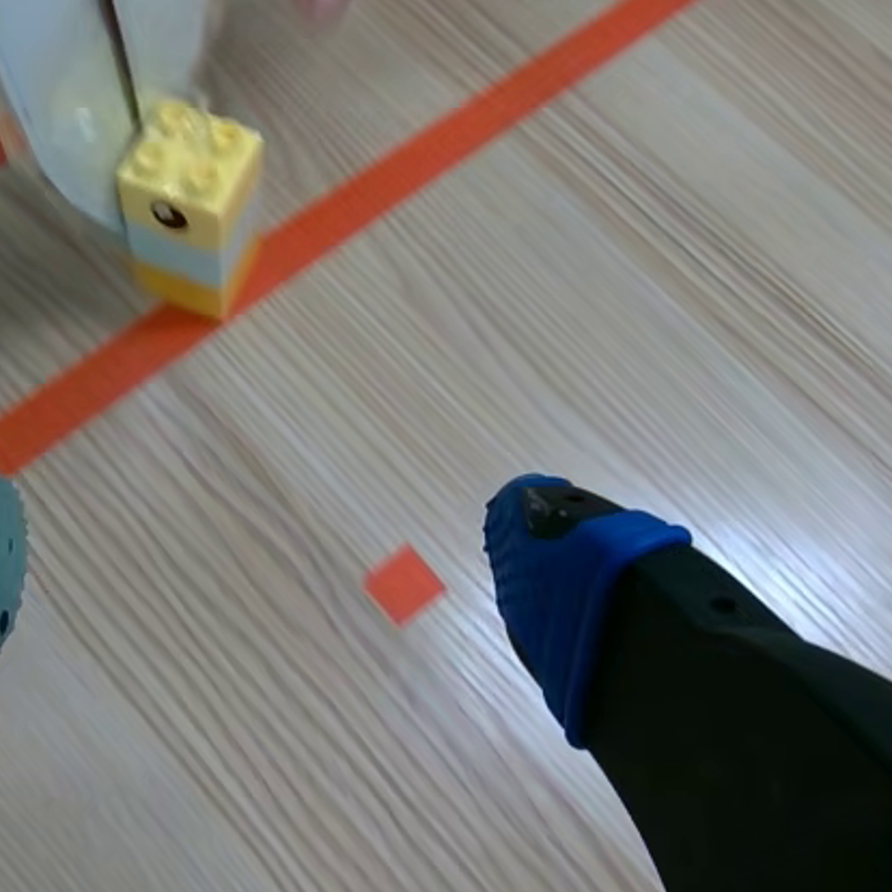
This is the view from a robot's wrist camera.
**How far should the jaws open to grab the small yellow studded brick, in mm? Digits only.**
36

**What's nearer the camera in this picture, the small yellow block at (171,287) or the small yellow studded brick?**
small yellow studded brick

